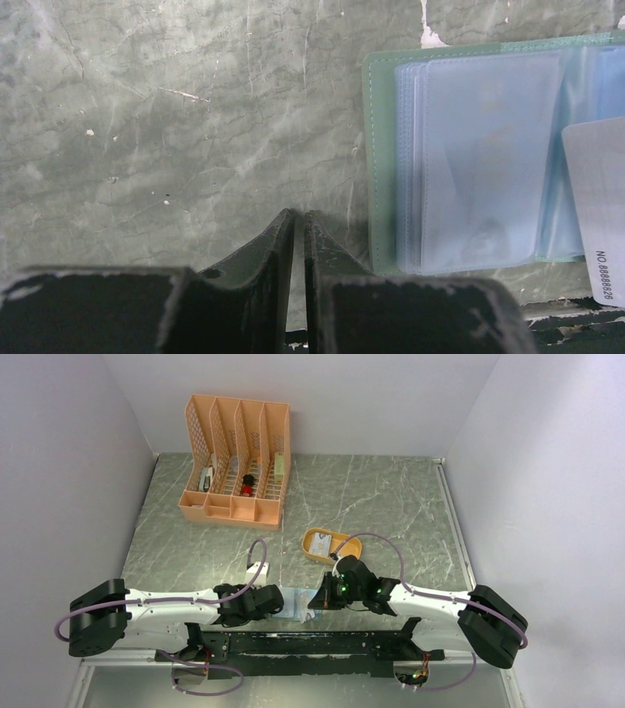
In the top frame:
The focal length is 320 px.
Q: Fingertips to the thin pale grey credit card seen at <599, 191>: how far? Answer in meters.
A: 0.128m
